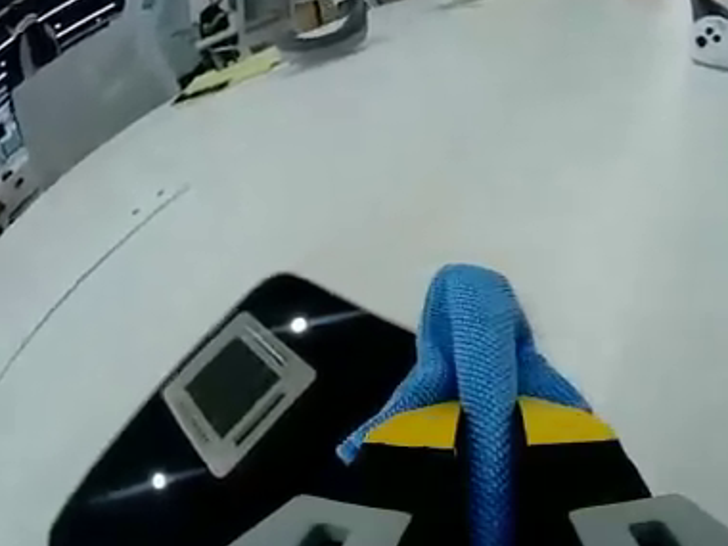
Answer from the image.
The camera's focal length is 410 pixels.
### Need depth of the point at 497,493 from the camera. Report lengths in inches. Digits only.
3.2

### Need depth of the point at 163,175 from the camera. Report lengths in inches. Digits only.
16.6

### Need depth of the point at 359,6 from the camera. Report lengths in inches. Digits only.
23.9

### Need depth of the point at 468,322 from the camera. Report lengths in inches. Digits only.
4.8

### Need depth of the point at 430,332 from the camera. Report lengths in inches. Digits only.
5.5

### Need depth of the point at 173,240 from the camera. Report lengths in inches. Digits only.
11.7

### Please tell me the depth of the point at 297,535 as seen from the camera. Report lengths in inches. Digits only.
2.3

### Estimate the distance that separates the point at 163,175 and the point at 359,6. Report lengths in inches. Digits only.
17.8

